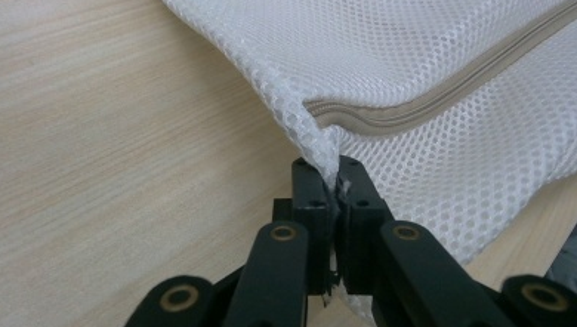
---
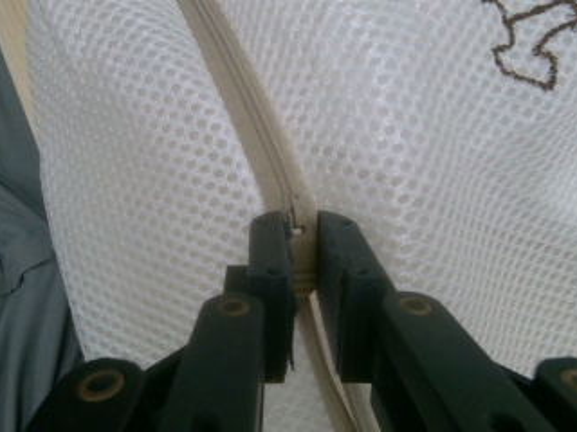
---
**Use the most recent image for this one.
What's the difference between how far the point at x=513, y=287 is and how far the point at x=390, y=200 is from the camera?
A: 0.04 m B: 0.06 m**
A

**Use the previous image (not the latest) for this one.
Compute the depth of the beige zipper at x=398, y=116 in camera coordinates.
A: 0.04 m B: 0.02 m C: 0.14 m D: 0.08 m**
C

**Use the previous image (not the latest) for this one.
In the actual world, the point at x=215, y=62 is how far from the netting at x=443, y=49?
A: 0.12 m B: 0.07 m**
A

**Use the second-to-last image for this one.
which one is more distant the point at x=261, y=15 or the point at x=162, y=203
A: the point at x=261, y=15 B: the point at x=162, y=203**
A

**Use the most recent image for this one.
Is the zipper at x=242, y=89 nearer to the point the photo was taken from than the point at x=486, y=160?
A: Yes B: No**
A

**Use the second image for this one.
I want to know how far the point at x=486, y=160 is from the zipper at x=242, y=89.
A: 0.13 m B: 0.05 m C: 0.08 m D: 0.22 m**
C

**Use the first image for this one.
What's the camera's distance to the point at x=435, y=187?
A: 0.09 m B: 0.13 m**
B

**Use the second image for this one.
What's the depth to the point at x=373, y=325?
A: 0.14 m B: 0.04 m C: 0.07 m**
C

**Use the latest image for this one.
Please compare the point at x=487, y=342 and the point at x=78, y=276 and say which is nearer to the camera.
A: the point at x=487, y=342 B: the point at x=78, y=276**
B

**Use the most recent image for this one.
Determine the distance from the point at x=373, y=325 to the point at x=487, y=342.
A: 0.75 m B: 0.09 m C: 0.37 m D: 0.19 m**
B

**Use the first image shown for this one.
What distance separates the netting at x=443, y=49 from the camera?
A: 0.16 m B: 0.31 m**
A

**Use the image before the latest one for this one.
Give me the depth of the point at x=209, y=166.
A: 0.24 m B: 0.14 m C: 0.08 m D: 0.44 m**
B

